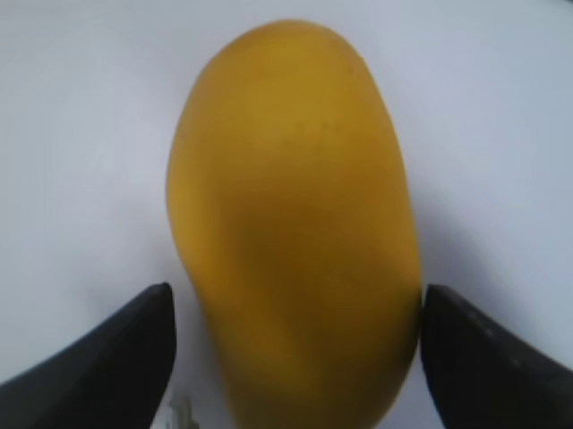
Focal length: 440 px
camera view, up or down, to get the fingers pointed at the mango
up
